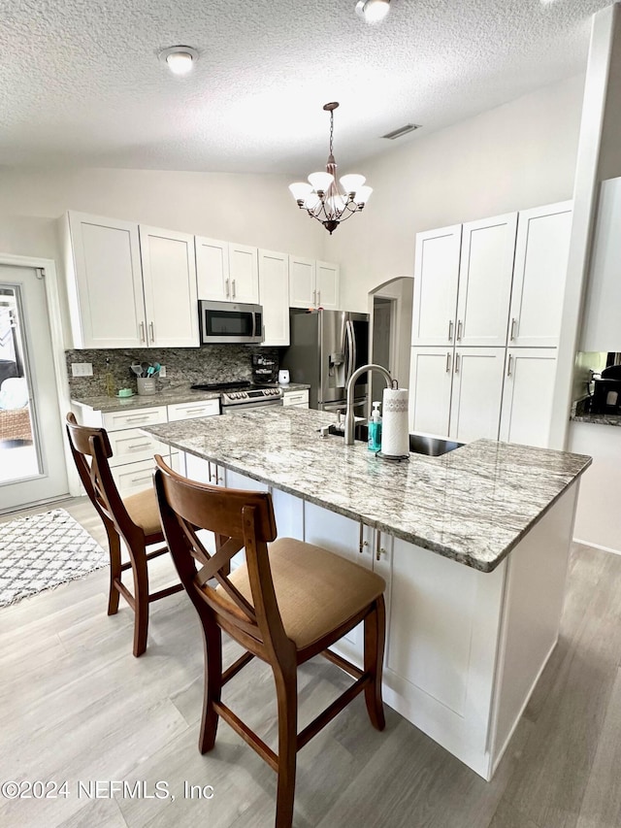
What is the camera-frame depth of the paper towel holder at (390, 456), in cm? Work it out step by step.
Opposite edges: (374, 455), (409, 458)
Real size across the line of sight ≈ 13.9 cm
Size in pixels = sqrt((409 - 374)^2 + (458 - 455)^2) = 35 px
Focal length ≈ 400 px
Distance = focal length * real size / size in pixels = 400 * 13.9 / 35 = 158.9 cm
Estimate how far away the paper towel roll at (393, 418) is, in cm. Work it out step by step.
Opposite edges: (395, 388), (394, 458)
Real size across the line of sight ≈ 27.6 cm
Size in pixels = sqrt((395 - 394)^2 + (458 - 388)^2) = 70 px
Distance = focal length * real size / size in pixels = 400 * 27.6 / 70 = 157.7 cm
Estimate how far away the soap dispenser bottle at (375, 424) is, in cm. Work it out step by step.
Opposite edges: (374, 402), (374, 453)
Real size across the line of sight ≈ 21.9 cm
Size in pixels = 453 - 402 = 51 px
Distance = focal length * real size / size in pixels = 400 * 21.9 / 51 = 171.8 cm
